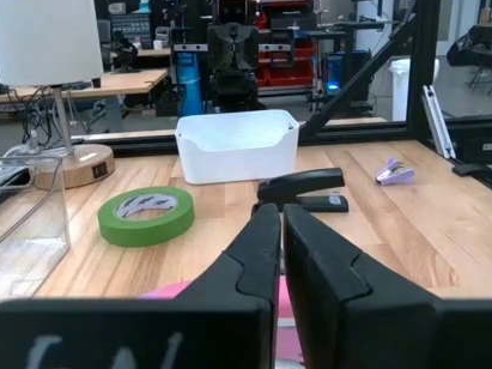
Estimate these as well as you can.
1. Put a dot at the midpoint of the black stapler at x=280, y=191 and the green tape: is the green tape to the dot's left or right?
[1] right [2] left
2
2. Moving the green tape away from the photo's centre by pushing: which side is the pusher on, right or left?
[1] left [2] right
2
